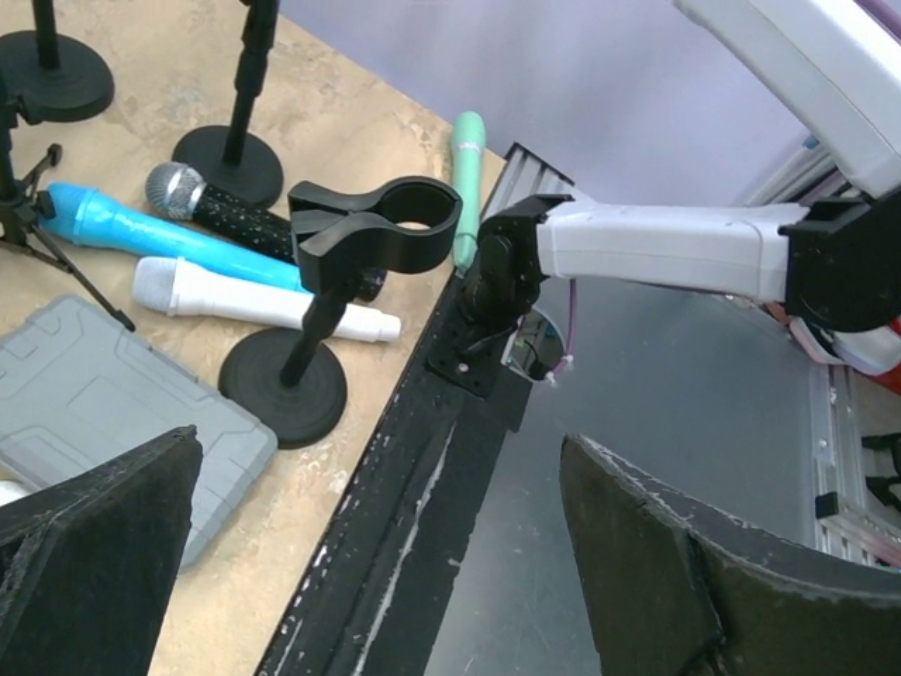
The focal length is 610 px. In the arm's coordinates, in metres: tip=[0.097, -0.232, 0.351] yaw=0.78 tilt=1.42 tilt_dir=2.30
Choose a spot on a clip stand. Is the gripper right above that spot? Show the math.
Clip stand: pixel (16, 203)
Where the gripper would land: (217, 627)
Gap right in the image ≈ -0.194 m
Gap up in the image ≈ 0.257 m
Image right, in the arm's axes = (cos(yaw), sin(yaw)) = (cos(0.78), sin(0.78)) = (0.711, 0.703)
Image up, in the arm's axes = (-sin(yaw), cos(yaw)) = (-0.703, 0.711)
Move = gap right × image right + gap up × image up = -0.194 × (0.711, 0.703) + 0.257 × (-0.703, 0.711) = (-0.319, 0.046) m
Target = tip + move = (0.097, -0.232) + (-0.319, 0.046) = (-0.222, -0.186) m
Length of the move = √((-0.319)² + 0.046²) = 0.322 m
Lined up (within 0.02 m)? 0.322 ≥ 0.02, so no
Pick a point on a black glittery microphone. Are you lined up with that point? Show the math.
Black glittery microphone: pixel (182, 197)
Where the gripper would land: (217, 627)
Gap right in the image ≈ -0.092 m
Gap up in the image ≈ 0.329 m
Image right, in the arm's axes = (cos(yaw), sin(yaw)) = (cos(0.78), sin(0.78)) = (0.711, 0.703)
Image up, in the arm's axes = (-sin(yaw), cos(yaw)) = (-0.703, 0.711)
Move = gap right × image right + gap up × image up = -0.092 × (0.711, 0.703) + 0.329 × (-0.703, 0.711) = (-0.297, 0.169) m
Target = tip + move = (0.097, -0.232) + (-0.297, 0.169) = (-0.200, -0.063) m
Length of the move = √((-0.297)² + 0.169²) = 0.342 m
Lined up (within 0.02 m)? 0.342 ≥ 0.02, so no
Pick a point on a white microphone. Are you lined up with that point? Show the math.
White microphone: pixel (178, 288)
Where the gripper would land: (217, 627)
Gap right in the image ≈ -0.077 m
Gap up in the image ≈ 0.241 m
Image right, in the arm's axes = (cos(yaw), sin(yaw)) = (cos(0.78), sin(0.78)) = (0.711, 0.703)
Image up, in the arm's axes = (-sin(yaw), cos(yaw)) = (-0.703, 0.711)
Move = gap right × image right + gap up × image up = -0.077 × (0.711, 0.703) + 0.241 × (-0.703, 0.711) = (-0.224, 0.117) m
Target = tip + move = (0.097, -0.232) + (-0.224, 0.117) = (-0.127, -0.115) m
Length of the move = √((-0.224)² + 0.117²) = 0.253 m
Lined up (within 0.02 m)? 0.253 ≥ 0.02, so no
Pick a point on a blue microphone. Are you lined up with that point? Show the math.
Blue microphone: pixel (99, 224)
Where the gripper would land: (217, 627)
Gap right in the image ≈ -0.147 m
Gap up in the image ≈ 0.283 m
Image right, in the arm's axes = (cos(yaw), sin(yaw)) = (cos(0.78), sin(0.78)) = (0.711, 0.703)
Image up, in the arm's axes = (-sin(yaw), cos(yaw)) = (-0.703, 0.711)
Move = gap right × image right + gap up × image up = -0.147 × (0.711, 0.703) + 0.283 × (-0.703, 0.711) = (-0.303, 0.098) m
Target = tip + move = (0.097, -0.232) + (-0.303, 0.098) = (-0.206, -0.134) m
Length of the move = √((-0.303)² + 0.098²) = 0.318 m
Lined up (within 0.02 m)? 0.318 ≥ 0.02, so no
